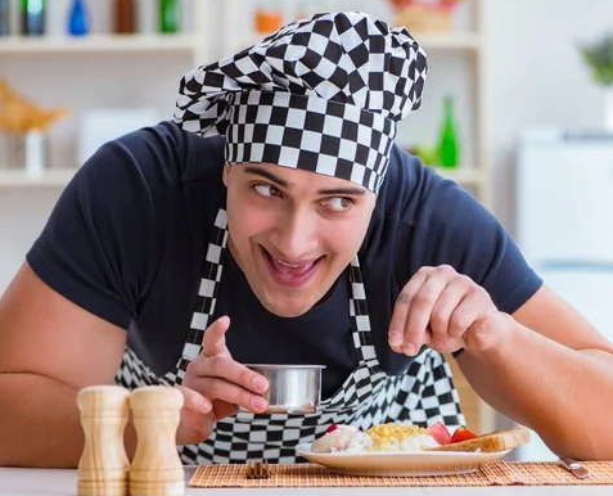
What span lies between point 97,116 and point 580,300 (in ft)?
6.31

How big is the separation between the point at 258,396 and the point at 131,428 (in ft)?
0.78

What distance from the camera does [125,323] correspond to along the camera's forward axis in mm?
1799

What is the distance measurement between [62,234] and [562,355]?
0.74 metres

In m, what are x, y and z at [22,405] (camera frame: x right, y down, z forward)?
(-0.39, 0.22, 1.69)

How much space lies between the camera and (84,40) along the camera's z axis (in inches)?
179

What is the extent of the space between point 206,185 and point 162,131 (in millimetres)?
146

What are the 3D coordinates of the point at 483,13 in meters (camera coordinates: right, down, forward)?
(0.66, -0.88, 4.55)

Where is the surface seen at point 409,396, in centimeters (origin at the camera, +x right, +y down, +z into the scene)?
(18, 26, 212)

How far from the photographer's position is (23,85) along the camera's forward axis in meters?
4.81

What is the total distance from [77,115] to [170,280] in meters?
3.12

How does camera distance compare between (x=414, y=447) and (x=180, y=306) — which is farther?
(x=180, y=306)

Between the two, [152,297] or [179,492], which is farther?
[152,297]

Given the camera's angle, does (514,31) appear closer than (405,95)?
No

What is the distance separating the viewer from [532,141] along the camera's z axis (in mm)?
4339

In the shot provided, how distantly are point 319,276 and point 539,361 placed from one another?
33cm

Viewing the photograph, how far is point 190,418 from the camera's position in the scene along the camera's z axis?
151 cm

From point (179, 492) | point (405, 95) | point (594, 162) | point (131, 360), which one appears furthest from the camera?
point (594, 162)

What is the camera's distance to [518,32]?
4.77 m

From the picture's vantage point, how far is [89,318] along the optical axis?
5.75ft

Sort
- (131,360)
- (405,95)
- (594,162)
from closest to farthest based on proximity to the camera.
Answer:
(405,95), (131,360), (594,162)

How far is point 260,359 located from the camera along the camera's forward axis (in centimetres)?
187

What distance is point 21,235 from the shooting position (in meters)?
4.82
